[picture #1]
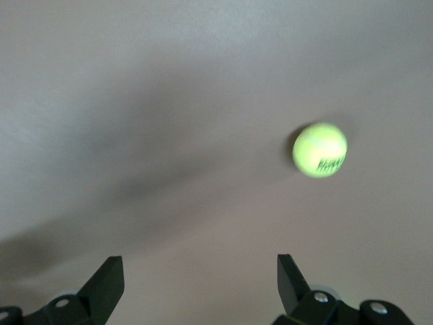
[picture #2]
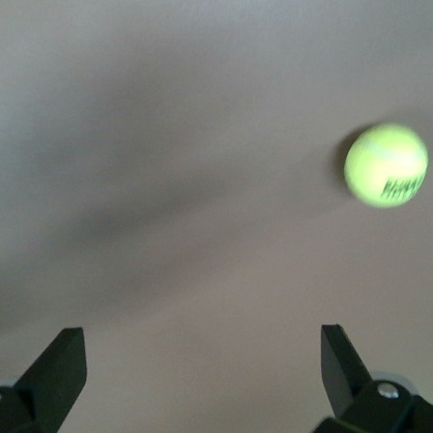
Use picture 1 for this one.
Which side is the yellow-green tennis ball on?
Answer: right
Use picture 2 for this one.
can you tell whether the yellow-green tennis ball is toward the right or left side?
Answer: right
